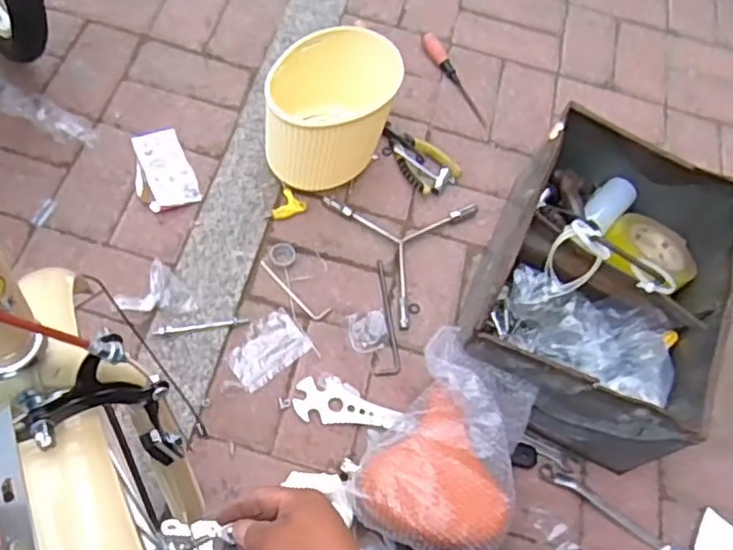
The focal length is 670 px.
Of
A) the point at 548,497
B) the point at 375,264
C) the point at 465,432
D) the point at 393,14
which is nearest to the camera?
the point at 465,432

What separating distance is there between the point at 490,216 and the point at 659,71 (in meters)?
0.48

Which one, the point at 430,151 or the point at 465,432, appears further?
the point at 430,151

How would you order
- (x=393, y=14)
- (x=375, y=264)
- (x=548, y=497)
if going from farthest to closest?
(x=393, y=14), (x=375, y=264), (x=548, y=497)

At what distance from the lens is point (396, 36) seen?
1173 millimetres

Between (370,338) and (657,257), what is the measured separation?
1.442 ft

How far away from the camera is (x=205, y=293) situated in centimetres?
89.0

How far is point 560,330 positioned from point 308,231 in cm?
36.9

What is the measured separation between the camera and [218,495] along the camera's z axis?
0.78 m

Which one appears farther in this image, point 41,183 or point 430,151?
point 430,151

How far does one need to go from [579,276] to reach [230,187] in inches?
19.70

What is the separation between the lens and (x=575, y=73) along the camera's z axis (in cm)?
122.5

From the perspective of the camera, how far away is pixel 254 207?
3.184 ft

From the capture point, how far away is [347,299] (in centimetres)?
94.0

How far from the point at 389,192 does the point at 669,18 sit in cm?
71.1

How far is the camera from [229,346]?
0.86 meters

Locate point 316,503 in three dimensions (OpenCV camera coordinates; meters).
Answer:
(-0.040, 0.180, 0.519)

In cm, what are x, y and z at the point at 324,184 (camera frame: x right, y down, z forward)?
(-6.5, -13.4, 99.4)

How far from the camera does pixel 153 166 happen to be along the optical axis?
0.95 meters

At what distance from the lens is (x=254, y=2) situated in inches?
44.89

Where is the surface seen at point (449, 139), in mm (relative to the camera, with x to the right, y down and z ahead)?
(131, -218, 1111)

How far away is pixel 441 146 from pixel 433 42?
19.6 cm

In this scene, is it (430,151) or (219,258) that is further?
(430,151)
